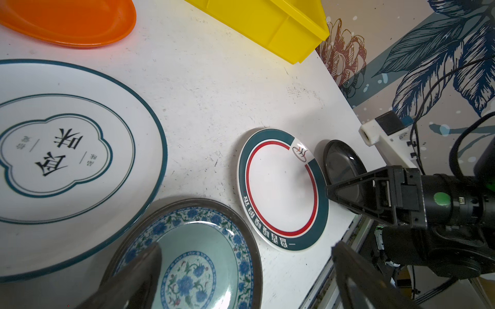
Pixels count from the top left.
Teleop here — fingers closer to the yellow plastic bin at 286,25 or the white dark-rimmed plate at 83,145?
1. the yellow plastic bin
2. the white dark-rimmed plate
2. the white dark-rimmed plate
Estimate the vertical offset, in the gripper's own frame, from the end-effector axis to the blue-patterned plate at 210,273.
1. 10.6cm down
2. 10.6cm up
1. 10.6cm down
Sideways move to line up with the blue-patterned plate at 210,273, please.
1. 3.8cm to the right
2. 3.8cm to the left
2. 3.8cm to the left
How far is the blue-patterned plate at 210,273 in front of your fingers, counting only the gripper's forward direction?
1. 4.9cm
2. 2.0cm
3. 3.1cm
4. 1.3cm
1. 4.9cm
